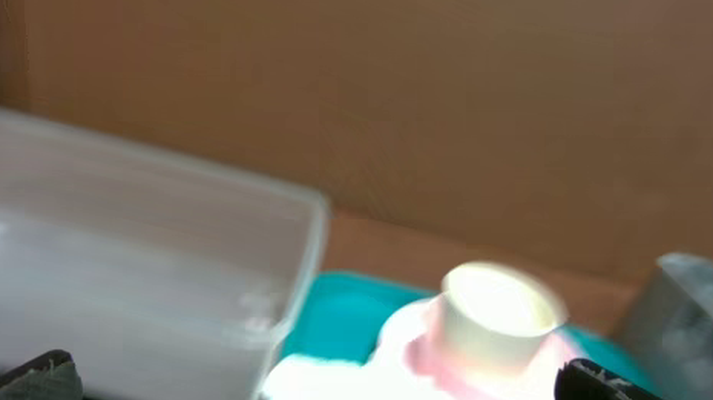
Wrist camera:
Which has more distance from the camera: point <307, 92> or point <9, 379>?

point <307, 92>

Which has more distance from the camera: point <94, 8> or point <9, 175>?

point <94, 8>

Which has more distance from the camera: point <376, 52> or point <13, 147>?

point <376, 52>

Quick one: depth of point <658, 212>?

24.2 in

